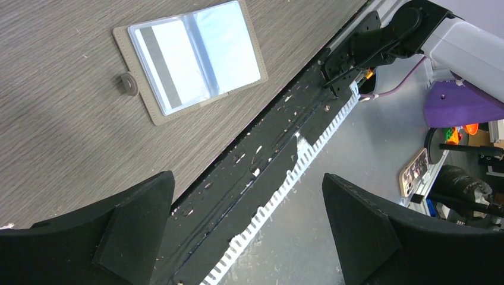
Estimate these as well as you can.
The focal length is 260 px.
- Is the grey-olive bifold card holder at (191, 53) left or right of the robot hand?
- left
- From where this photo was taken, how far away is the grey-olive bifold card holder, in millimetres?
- 288 mm
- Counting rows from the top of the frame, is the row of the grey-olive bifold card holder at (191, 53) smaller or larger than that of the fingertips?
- smaller
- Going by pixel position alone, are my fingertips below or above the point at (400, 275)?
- above
